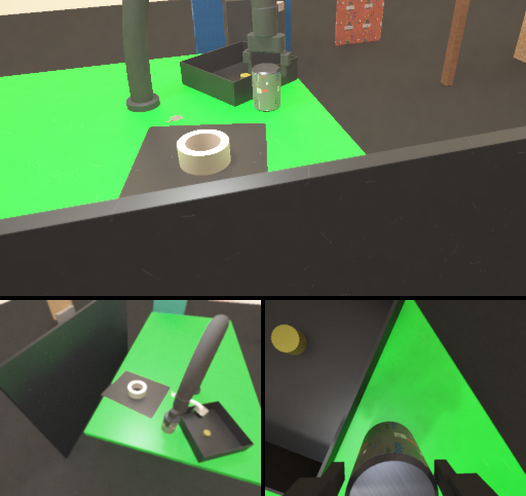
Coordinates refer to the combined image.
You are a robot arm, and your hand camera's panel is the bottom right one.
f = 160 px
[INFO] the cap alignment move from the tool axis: Left 117 mm, up 126 mm.
